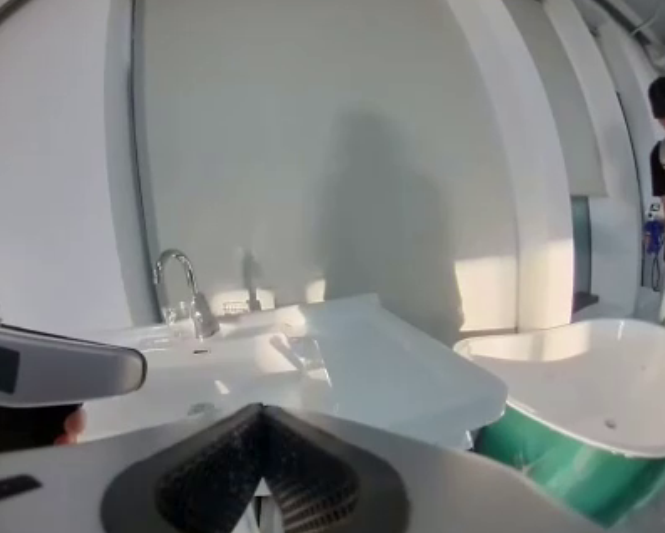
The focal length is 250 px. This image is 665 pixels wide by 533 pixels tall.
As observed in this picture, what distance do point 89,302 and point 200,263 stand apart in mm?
405

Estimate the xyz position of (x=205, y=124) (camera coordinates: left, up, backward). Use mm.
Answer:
(421, 509, -755)

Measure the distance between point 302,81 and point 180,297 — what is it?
0.894m

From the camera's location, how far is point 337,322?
66.6cm

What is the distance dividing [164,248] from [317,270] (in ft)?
1.774

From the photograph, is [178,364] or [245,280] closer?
[178,364]

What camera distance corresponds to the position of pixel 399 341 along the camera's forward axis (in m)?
0.503

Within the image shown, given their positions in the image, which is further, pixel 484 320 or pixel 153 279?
pixel 484 320

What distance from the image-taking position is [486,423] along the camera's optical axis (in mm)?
274

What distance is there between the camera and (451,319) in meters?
0.985

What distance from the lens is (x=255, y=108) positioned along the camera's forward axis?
786mm

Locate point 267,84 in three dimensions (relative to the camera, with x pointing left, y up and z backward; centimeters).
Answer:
(20.3, 65.7, -78.9)

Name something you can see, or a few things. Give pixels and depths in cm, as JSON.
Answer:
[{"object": "sink", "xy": [298, 346], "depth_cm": 57.0}]

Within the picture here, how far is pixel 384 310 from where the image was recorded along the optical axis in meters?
0.693

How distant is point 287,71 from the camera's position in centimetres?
79.9

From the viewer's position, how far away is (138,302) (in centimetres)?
66.9

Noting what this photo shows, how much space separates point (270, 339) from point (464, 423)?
46.2 centimetres
